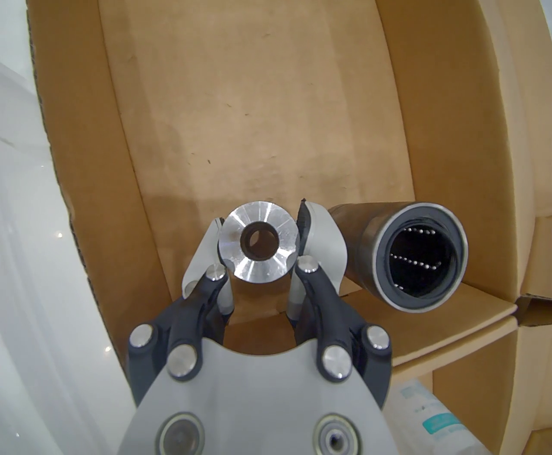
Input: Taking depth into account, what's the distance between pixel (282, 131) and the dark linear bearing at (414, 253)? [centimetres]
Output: 11.4
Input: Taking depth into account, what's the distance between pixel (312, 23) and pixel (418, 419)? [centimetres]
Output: 26.6
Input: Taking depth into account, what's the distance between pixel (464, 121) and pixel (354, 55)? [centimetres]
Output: 9.0
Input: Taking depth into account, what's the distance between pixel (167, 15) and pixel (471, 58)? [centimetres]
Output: 19.2
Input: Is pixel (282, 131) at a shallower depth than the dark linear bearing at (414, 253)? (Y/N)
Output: N
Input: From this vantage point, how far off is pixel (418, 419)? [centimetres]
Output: 10.5
